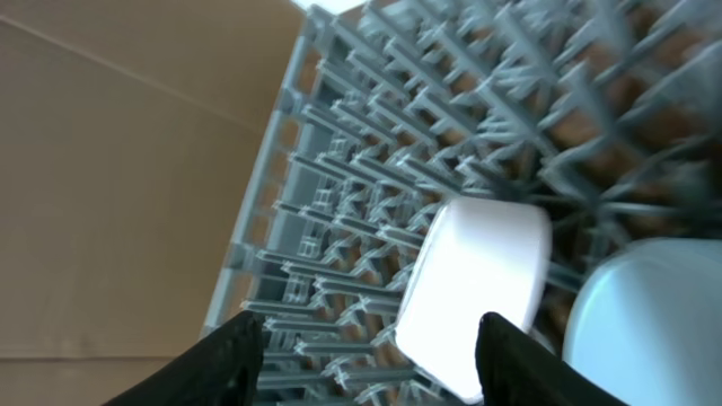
For the fingertips to be even with the small white bowl at <480, 268>, the arm must advance 0.08 m.
To be in line with the small white bowl at <480, 268>, the fingertips should slide 0.06 m to the right.
